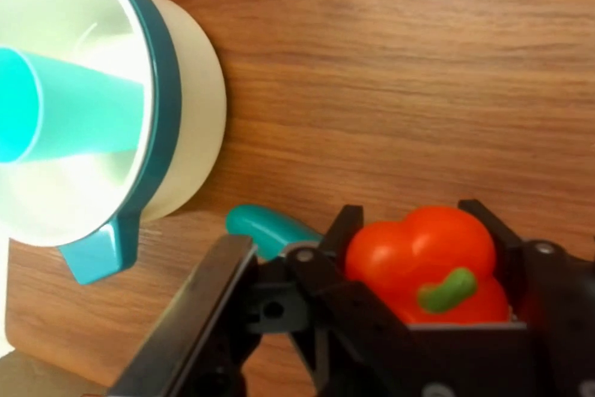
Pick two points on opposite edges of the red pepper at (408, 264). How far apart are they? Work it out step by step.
Actual size ≈ 4.4 cm
Opposite edges: (345, 264), (494, 264)
Size in the image = 494 - 345 = 149 px
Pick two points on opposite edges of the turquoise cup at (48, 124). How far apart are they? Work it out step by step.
Actual size ≈ 4.3 cm
Opposite edges: (40, 160), (64, 62)
Size in the image = √((64 - 40)² + (160 - 62)²) = 101 px
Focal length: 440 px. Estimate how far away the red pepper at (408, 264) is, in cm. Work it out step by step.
Distance from the camera = focal length × actual size / size in the image = 440 × 4.4 / 149 = 13.0 cm
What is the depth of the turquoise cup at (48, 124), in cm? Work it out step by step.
Distance from the camera = focal length × actual size / size in the image = 440 × 4.3 / 101 = 18.7 cm
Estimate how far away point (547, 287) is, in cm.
10.0
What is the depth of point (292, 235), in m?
0.199
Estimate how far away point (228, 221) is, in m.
0.213
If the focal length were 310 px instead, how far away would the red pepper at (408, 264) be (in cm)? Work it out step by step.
Distance from the camera = focal length × actual size / size in the image = 310 × 4.4 / 149 = 9.2 cm
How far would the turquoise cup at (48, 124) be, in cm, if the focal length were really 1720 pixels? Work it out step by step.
Distance from the camera = focal length × actual size / size in the image = 1720 × 4.3 / 101 = 73.2 cm
